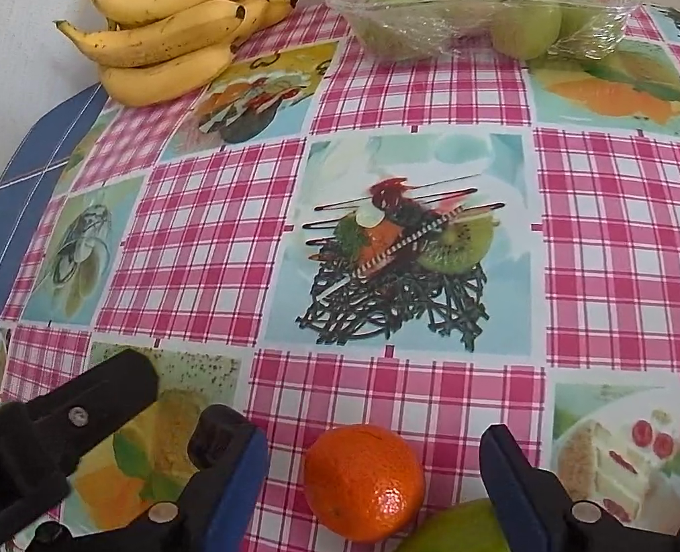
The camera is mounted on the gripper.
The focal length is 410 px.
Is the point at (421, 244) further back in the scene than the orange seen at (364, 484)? Yes.
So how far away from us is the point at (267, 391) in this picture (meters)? 0.173
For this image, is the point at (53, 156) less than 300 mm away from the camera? No.
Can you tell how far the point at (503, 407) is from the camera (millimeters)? 138
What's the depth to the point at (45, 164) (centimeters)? 40.0
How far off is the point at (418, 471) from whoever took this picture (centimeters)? 11.7
